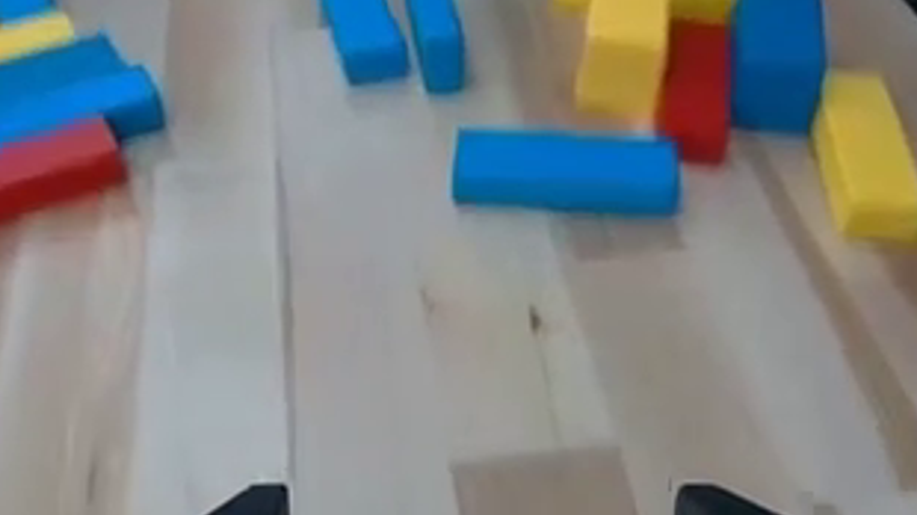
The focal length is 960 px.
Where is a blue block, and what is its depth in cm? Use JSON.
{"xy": [548, 170], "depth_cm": 32.0}
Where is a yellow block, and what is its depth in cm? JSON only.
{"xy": [10, 39], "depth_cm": 37.8}
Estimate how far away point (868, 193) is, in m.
0.307
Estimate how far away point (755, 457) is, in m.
0.261
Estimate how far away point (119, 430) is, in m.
0.271
